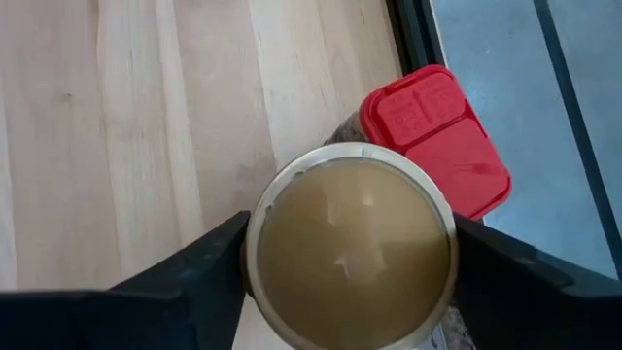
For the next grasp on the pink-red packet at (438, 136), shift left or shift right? Right, no doubt.
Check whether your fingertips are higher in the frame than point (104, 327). Yes.
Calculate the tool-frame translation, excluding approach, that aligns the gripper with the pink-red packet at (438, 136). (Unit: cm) The alignment correction needed for the pink-red packet at (438, 136) in the tool frame is 4.0 centimetres to the right and 2.6 centimetres up.
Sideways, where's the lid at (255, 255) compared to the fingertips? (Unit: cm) Approximately 2.5 centimetres to the left.
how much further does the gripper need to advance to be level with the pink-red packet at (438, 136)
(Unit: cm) 2.7 centimetres forward.
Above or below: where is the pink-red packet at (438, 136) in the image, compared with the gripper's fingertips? In the image, the pink-red packet at (438, 136) is above the gripper's fingertips.
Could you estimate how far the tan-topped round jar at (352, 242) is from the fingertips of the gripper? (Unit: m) The tan-topped round jar at (352, 242) is 0.029 metres away.
